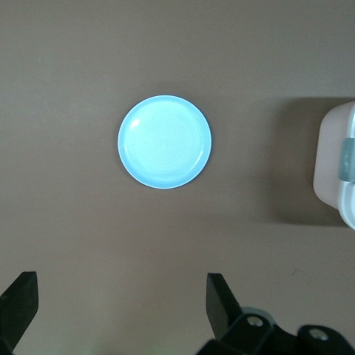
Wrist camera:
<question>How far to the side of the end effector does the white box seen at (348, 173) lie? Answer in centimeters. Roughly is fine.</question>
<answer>right 32</answer>
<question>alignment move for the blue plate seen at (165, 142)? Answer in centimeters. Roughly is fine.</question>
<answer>right 6; up 10</answer>
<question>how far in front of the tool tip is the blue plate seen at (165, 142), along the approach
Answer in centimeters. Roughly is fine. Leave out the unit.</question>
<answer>43</answer>
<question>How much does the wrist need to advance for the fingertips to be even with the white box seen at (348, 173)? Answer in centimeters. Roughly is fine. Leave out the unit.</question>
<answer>27</answer>
